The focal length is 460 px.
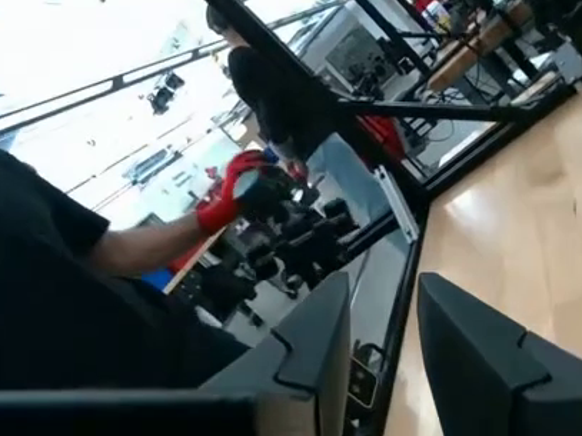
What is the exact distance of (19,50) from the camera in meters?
3.125

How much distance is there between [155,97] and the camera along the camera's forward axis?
16.795 feet

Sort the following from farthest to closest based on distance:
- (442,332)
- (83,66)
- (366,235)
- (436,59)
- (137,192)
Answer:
1. (137,192)
2. (83,66)
3. (436,59)
4. (366,235)
5. (442,332)

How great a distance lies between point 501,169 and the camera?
645 mm

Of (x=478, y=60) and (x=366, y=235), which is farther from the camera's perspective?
(x=478, y=60)

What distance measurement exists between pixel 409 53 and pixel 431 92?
19.9 centimetres

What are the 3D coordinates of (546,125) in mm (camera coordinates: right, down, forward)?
(369, -134, 627)

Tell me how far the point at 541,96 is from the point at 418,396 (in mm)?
492

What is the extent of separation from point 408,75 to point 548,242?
183.3cm

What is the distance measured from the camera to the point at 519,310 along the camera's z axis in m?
0.387

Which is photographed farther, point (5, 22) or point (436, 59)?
point (5, 22)

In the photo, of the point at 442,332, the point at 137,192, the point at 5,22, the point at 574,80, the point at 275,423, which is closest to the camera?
the point at 275,423

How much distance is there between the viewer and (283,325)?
7.7cm

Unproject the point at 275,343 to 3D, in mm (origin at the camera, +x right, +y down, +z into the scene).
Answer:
(-2, 19, 70)

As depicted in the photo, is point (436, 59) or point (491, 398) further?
point (436, 59)

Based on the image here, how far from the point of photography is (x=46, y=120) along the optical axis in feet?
10.930

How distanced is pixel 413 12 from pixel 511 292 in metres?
2.640

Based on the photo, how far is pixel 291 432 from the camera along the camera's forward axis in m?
0.042

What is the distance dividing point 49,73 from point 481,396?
409.5 cm

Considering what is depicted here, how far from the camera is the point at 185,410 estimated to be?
35mm

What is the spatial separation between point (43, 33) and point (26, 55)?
0.593ft

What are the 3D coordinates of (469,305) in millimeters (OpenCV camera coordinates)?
(33, 16, 83)

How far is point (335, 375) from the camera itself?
7.4 cm
